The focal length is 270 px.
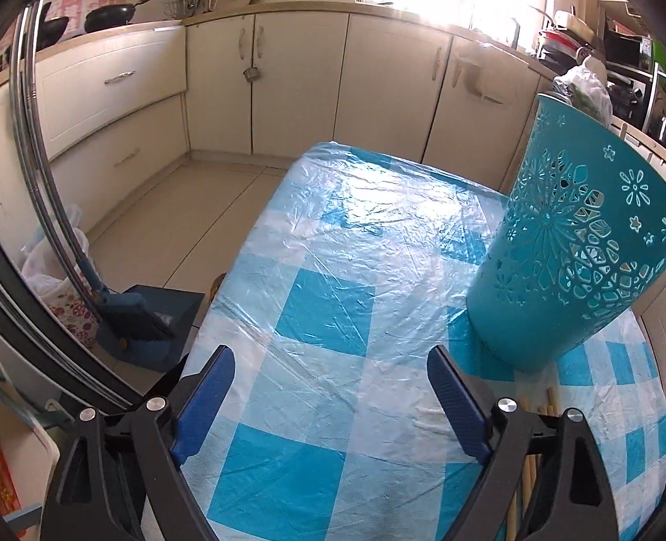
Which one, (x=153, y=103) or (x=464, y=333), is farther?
(x=153, y=103)

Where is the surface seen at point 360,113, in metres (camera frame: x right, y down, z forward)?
(0.105, -0.601, 0.908)

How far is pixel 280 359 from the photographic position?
0.467ft

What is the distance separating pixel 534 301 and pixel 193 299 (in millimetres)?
705

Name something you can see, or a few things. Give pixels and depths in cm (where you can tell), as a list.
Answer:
- blue-and-white checked table [331,262]: 20.0 cm
- teal cut-out plastic holder [569,253]

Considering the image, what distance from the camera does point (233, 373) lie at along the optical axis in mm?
111

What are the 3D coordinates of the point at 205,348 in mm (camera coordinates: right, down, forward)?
(-73, 45, 138)

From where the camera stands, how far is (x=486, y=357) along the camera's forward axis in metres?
0.16

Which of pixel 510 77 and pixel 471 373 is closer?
pixel 471 373

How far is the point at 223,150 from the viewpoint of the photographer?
113.7 centimetres

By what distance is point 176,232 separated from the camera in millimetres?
836

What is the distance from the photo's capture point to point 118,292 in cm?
63.9

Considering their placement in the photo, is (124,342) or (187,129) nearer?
(124,342)

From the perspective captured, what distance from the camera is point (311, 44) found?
0.73 m

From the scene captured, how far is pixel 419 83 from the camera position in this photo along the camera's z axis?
2.512 feet

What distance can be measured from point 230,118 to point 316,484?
1280 millimetres

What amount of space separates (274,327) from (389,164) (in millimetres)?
264

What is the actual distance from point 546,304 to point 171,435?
176 millimetres
